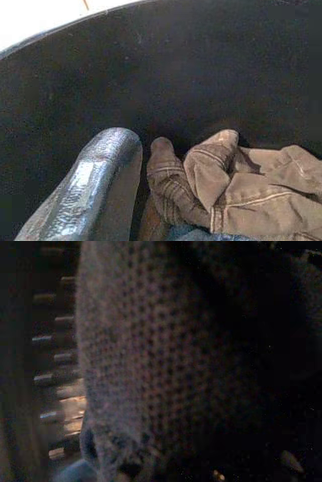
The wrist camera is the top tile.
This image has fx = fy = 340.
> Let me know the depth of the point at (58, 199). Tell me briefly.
The point at (58, 199) lies at roughly 6.8 cm from the camera.
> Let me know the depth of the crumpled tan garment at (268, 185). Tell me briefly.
The crumpled tan garment at (268, 185) lies at roughly 26.9 cm from the camera.
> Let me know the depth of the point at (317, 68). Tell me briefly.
The point at (317, 68) lies at roughly 22.3 cm from the camera.
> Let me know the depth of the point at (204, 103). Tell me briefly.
The point at (204, 103) lies at roughly 30.1 cm from the camera.
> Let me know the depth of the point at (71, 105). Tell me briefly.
The point at (71, 105) lies at roughly 27.9 cm from the camera.
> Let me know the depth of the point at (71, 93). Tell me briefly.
The point at (71, 93) lies at roughly 27.4 cm from the camera.
